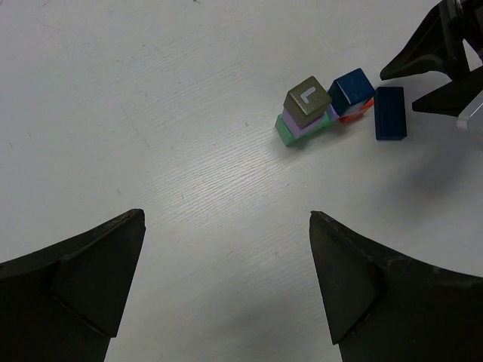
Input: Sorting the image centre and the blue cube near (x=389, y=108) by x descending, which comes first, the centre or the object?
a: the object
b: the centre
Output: a
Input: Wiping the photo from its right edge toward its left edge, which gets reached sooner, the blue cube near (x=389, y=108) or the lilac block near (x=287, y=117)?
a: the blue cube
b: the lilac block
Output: a
